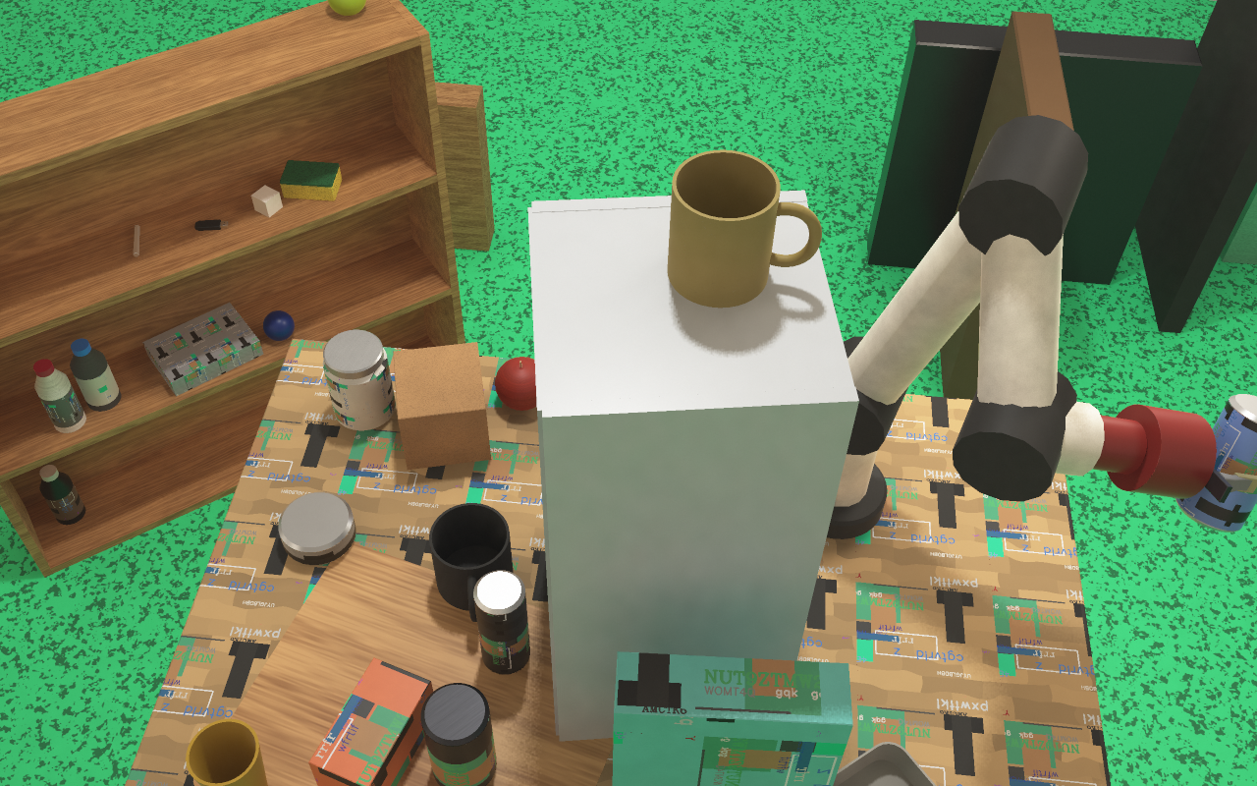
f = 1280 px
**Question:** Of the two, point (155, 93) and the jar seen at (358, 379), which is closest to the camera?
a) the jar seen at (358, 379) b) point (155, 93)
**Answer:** a

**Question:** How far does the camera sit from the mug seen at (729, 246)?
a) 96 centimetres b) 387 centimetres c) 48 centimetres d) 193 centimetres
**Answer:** a

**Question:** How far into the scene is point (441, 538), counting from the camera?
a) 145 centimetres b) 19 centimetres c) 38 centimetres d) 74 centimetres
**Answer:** a

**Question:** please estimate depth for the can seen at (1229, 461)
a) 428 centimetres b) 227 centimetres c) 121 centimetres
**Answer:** c

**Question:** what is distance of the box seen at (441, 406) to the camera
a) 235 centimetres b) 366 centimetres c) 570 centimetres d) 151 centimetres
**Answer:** d

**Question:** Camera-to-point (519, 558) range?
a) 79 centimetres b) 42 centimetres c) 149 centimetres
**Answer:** c

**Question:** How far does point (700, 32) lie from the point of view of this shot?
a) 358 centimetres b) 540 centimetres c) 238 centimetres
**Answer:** a

